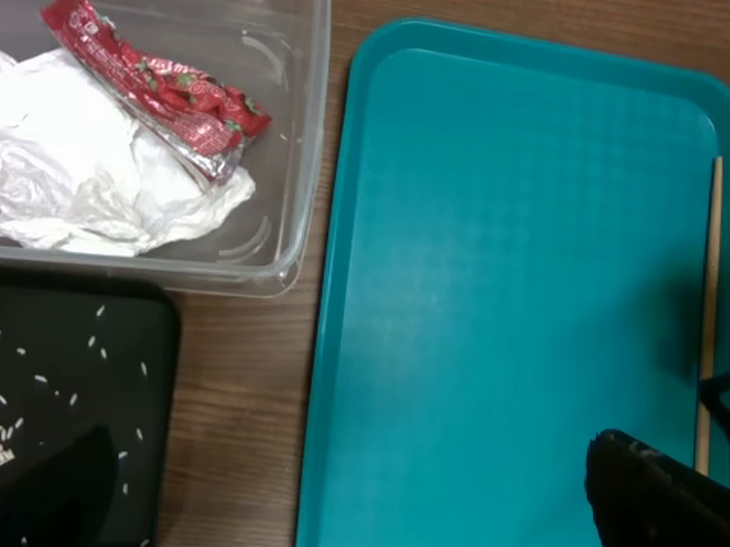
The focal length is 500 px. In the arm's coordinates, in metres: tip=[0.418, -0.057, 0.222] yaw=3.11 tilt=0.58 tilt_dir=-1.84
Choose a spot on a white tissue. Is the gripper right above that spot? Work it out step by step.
White tissue: pixel (37, 161)
Spot straight below the gripper: (296, 365)
Gap right in the picture ~ -0.152 m
Gap up in the picture ~ 0.115 m
Picture right, in the arm's axes = (cos(yaw), sin(yaw)) = (cos(3.11), sin(3.11)) = (-1.000, 0.032)
Picture up, in the arm's axes = (-sin(yaw), cos(yaw)) = (-0.032, -1.000)
Move = gap right * picture right + gap up * picture up = -0.152 * (-1.000, 0.032) + 0.115 * (-0.032, -1.000) = (0.148, -0.120) m
New position = tip + move = (0.418, -0.057) + (0.148, -0.120) = (0.566, -0.177) m
Length of the move = sqrt(0.148**2 + (-0.120)**2) = 0.191 m
Lined up (within 0.02 m)? 0.191 >= 0.02, so no
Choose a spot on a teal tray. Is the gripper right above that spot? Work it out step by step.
Teal tray: pixel (510, 341)
Spot straight below the gripper: (296, 365)
Gap right in the picture ~ 0.145 m
Gap up in the picture ~ 0.017 m
Picture right, in the arm's axes = (cos(yaw), sin(yaw)) = (cos(3.11), sin(3.11)) = (-1.000, 0.032)
Picture up, in the arm's axes = (-sin(yaw), cos(yaw)) = (-0.032, -1.000)
Move = gap right * picture right + gap up * picture up = 0.145 * (-1.000, 0.032) + 0.017 * (-0.032, -1.000) = (-0.146, -0.012) m
New position = tip + move = (0.418, -0.057) + (-0.146, -0.012) = (0.272, -0.069) m
Length of the move = sqrt((-0.146)**2 + (-0.012)**2) = 0.146 m
Lined up (within 0.02 m)? 0.146 >= 0.02, so no
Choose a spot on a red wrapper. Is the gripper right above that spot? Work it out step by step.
Red wrapper: pixel (195, 111)
Spot straight below the gripper: (296, 365)
Gap right in the picture ~ -0.065 m
Gap up in the picture ~ 0.147 m
Picture right, in the arm's axes = (cos(yaw), sin(yaw)) = (cos(3.11), sin(3.11)) = (-1.000, 0.032)
Picture up, in the arm's axes = (-sin(yaw), cos(yaw)) = (-0.032, -1.000)
Move = gap right * picture right + gap up * picture up = -0.065 * (-1.000, 0.032) + 0.147 * (-0.032, -1.000) = (0.060, -0.149) m
New position = tip + move = (0.418, -0.057) + (0.060, -0.149) = (0.478, -0.206) m
Length of the move = sqrt(0.060**2 + (-0.149)**2) = 0.161 m
Lined up (within 0.02 m)? 0.161 >= 0.02, so no
